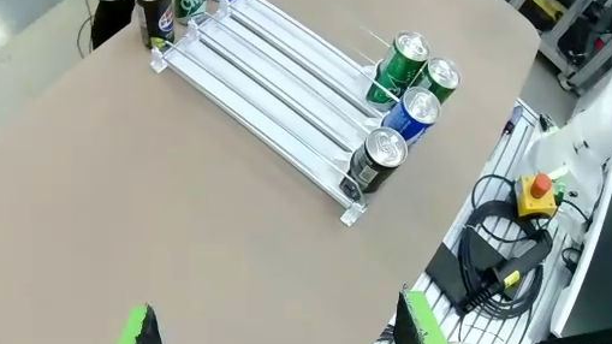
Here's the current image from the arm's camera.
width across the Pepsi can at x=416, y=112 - 4.7 centimeters.
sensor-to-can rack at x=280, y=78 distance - 64.8 centimeters.
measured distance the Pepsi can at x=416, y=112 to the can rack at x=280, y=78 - 23.5 centimeters.
